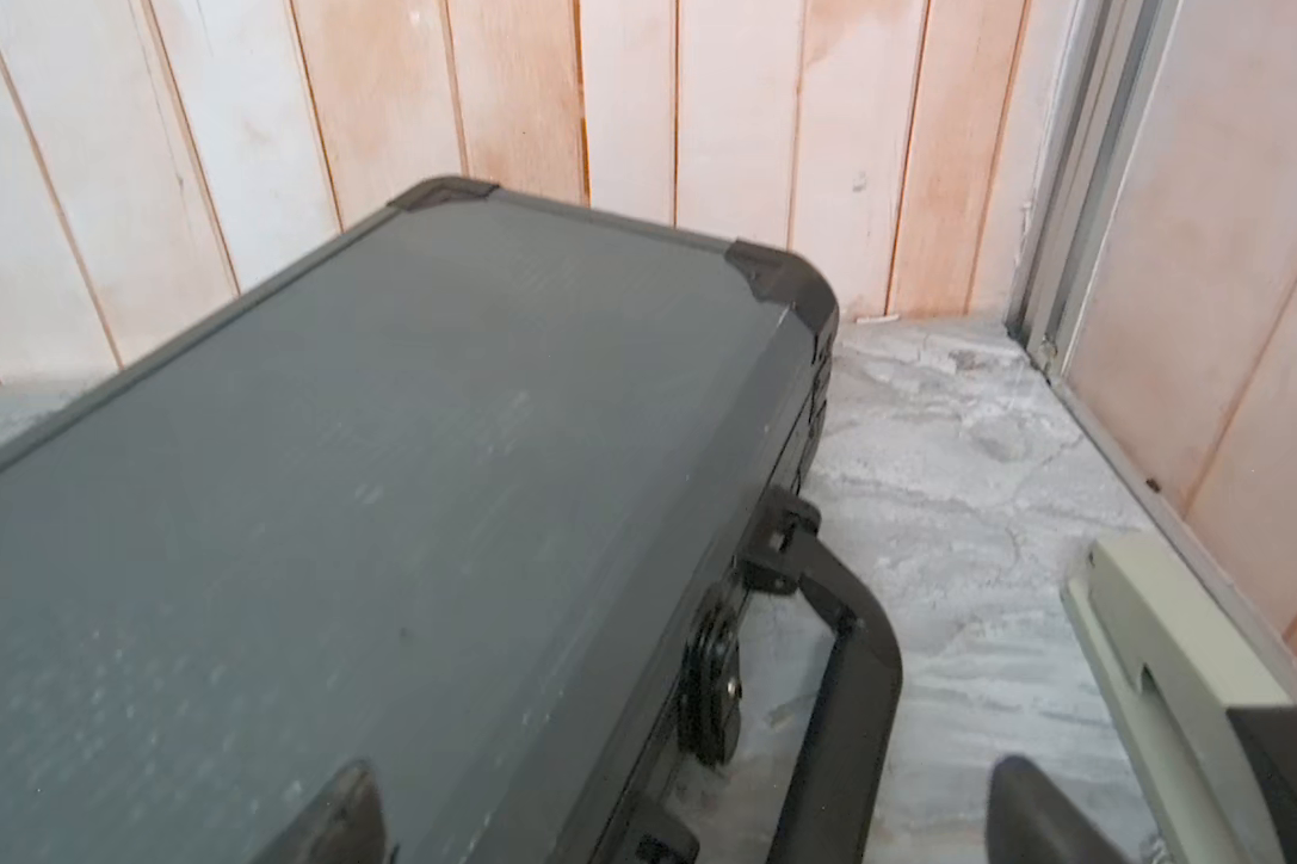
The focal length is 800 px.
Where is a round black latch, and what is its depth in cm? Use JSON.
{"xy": [709, 666], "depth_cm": 23.8}
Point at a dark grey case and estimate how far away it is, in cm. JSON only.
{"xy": [383, 536], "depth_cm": 21.9}
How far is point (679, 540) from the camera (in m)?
0.225
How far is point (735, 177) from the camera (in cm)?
46.5
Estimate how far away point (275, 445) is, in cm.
24.9
